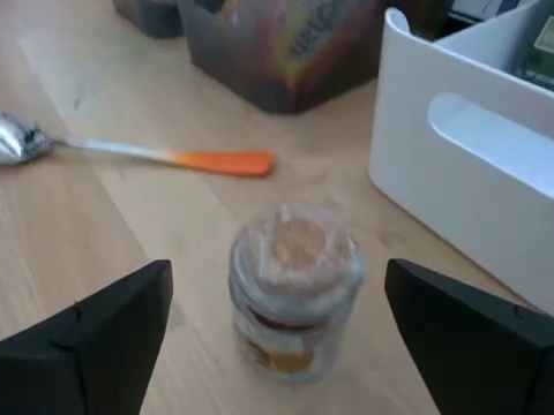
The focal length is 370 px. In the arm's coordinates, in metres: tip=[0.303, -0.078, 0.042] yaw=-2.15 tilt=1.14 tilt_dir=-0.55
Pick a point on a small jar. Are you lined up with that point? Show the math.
Small jar: at (298, 259)
Going straight down, the gripper lands at: (277, 272)
Offset right in the picture ~ 0.006 m
Offset up in the picture ~ -0.002 m
Picture right, in the arm's axes = (cos(yaw), sin(yaw)) = (cos(-2.15), sin(-2.15)) = (-0.547, -0.837)
Picture up, in the arm's axes = (-sin(yaw), cos(yaw)) = (0.837, -0.547)
Move = offset right * picture right + offset up * picture up = 0.006 * (-0.547, -0.837) + (-0.002) * (0.837, -0.547) = (-0.005, -0.004) m
New position = tip + move = (0.303, -0.078) + (-0.005, -0.004) = (0.298, -0.082) m
Distance to move = sqrt((-0.005)**2 + (-0.004)**2) = 0.006 m
Lined up (within 0.02 m)? 0.006 < 0.02, so yes
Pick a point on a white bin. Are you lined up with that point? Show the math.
White bin: at (477, 174)
Going straight down, the gripper lands at: (277, 272)
Offset right in the picture ~ 0.077 m
Offset up in the picture ~ 0.042 m
Picture right, in the arm's axes = (cos(yaw), sin(yaw)) = (cos(-2.15), sin(-2.15)) = (-0.547, -0.837)
Picture up, in the arm's axes = (-sin(yaw), cos(yaw)) = (0.837, -0.547)
Move = offset right * picture right + offset up * picture up = 0.077 * (-0.547, -0.837) + 0.042 * (0.837, -0.547) = (-0.007, -0.087) m
New position = tip + move = (0.303, -0.078) + (-0.007, -0.087) = (0.296, -0.165) m
Distance to move = sqrt((-0.007)**2 + (-0.087)**2) = 0.087 m
Lined up (within 0.02 m)? 0.087 >= 0.02, so no
